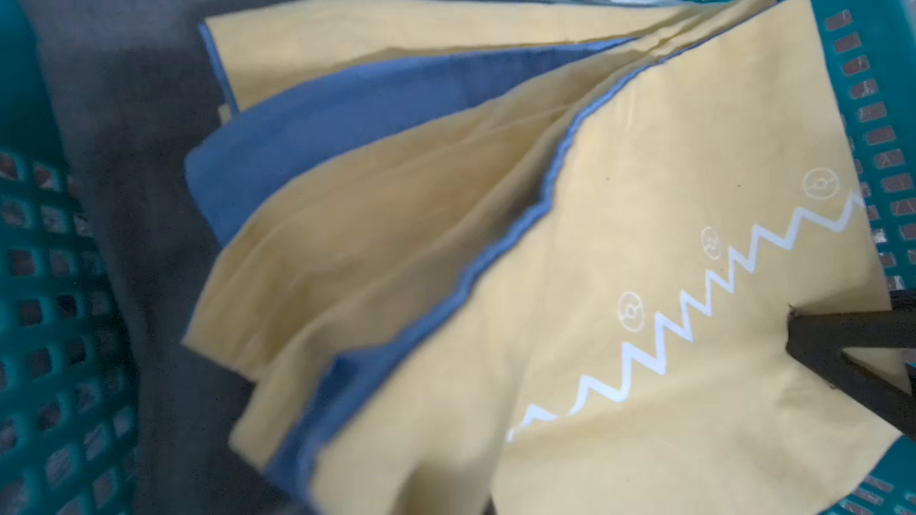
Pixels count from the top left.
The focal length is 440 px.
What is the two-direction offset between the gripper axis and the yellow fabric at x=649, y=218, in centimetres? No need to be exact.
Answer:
right: 8, then up: 1
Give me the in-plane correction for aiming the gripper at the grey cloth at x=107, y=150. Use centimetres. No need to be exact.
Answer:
left: 7, then up: 5
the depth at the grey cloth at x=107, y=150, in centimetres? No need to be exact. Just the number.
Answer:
10
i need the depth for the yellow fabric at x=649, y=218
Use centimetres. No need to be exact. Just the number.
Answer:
16
